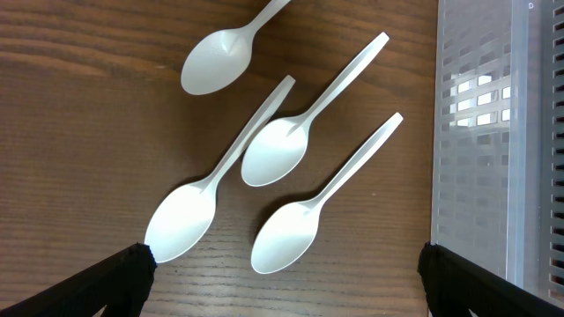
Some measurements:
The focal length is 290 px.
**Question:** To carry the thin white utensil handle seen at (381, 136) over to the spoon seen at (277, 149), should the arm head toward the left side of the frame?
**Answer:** yes

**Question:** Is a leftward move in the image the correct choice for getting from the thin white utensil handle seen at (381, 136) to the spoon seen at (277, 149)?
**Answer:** yes

